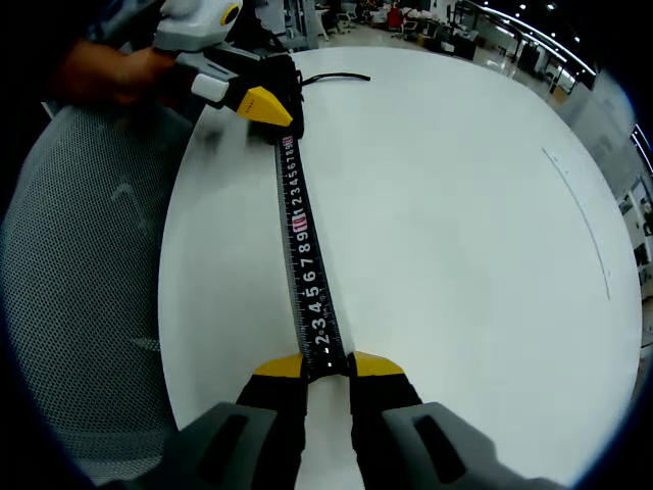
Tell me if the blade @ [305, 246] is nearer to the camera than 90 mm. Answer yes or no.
No
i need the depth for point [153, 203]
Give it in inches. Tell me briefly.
Point [153, 203] appears at a camera distance of 7.2 in.
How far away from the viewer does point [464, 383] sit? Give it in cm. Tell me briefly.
From where the picture was taken, point [464, 383] is about 11.4 cm away.
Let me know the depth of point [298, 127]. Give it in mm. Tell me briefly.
The distance from the camera to point [298, 127] is 185 mm.
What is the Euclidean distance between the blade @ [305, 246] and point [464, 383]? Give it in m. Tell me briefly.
The direct distance between the blade @ [305, 246] and point [464, 383] works out to 0.155 m.
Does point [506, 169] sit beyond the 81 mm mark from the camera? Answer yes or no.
Yes
